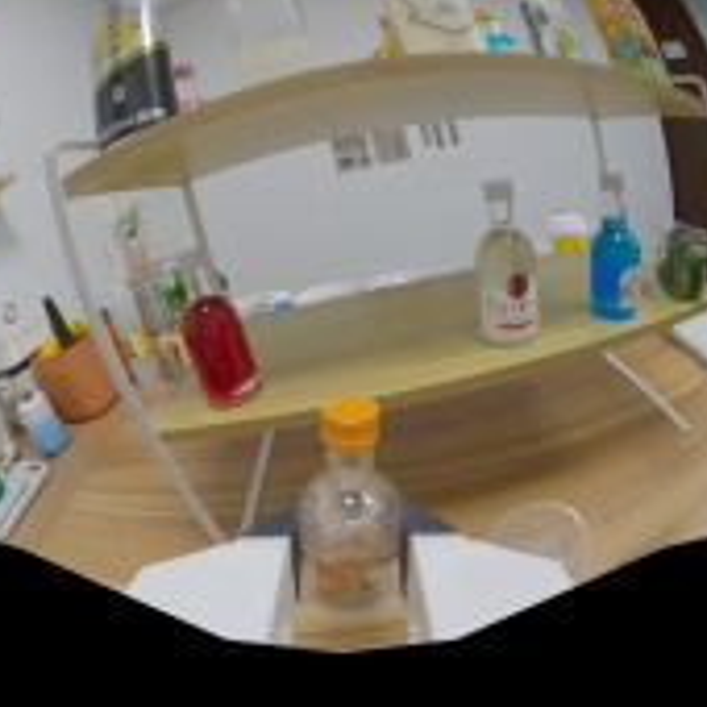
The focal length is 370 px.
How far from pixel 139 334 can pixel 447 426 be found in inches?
23.15

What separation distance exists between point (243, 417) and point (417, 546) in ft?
0.47

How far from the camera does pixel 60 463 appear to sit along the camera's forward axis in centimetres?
44.9

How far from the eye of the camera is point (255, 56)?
131 mm

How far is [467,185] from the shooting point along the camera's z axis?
5.965ft

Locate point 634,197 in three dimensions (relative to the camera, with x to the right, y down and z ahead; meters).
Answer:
(2.041, -1.062, 1.814)

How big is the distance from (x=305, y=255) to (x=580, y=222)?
160.0cm

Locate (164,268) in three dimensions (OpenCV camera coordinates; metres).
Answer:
(-0.916, -0.402, 1.559)

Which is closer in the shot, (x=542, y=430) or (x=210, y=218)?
(x=542, y=430)

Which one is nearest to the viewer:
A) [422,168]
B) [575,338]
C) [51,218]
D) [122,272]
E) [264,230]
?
[575,338]

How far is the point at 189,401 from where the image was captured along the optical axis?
237mm

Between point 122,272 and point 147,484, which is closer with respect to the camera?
point 147,484

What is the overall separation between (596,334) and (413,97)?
0.19m

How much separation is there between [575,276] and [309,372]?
0.25 meters

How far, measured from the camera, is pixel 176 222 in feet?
5.77

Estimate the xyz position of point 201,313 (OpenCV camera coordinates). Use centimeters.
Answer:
(-8.8, -2.2, 19.6)

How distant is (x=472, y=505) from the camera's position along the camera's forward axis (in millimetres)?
293

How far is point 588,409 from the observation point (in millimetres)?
351

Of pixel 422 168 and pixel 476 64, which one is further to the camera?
pixel 422 168

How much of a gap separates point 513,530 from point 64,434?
70.1cm

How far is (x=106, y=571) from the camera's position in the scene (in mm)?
260

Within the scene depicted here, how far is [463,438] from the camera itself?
0.37 meters

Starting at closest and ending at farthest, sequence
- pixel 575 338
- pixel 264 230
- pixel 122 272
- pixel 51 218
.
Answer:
pixel 575 338
pixel 51 218
pixel 122 272
pixel 264 230
